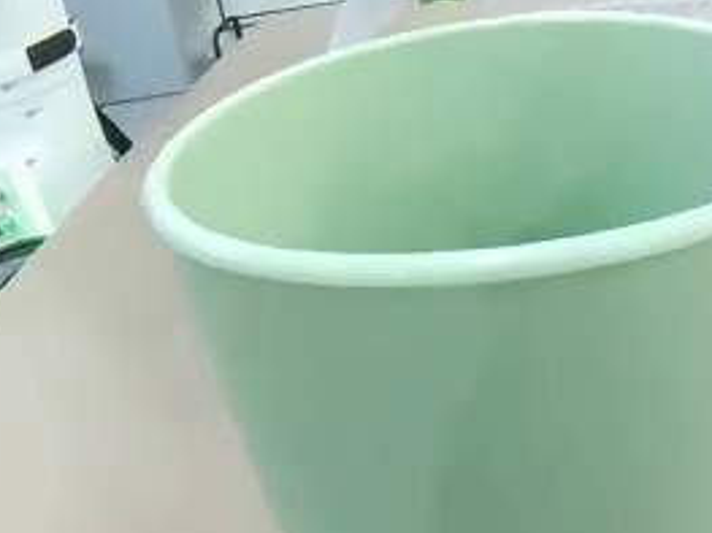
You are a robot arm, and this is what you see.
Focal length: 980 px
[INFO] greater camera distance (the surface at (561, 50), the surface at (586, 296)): surface at (561, 50)
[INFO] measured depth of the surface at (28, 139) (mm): 858
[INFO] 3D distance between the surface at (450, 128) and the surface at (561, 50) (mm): 21
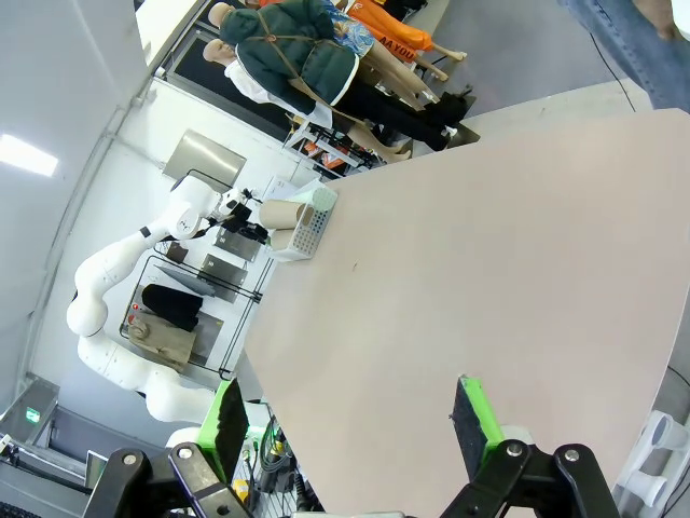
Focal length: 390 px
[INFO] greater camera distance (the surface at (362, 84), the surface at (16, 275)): surface at (16, 275)
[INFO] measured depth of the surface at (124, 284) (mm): 3917
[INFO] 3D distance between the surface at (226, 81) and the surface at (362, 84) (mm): 2831
